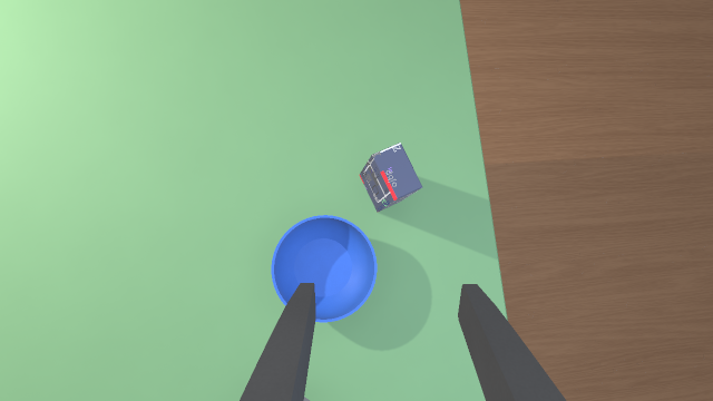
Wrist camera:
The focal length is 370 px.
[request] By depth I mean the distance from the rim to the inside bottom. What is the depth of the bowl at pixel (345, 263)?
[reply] 1.1 inches.
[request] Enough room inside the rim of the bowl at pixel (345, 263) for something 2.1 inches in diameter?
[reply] Yes.
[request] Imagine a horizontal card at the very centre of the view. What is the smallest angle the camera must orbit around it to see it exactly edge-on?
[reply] 77 deg.
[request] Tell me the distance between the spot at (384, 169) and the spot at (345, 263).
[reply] 4.1 inches.
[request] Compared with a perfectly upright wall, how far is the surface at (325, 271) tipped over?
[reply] 90 deg.
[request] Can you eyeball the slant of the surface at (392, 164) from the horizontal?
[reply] 0 deg.
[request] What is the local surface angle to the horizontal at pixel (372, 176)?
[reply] 90 deg.
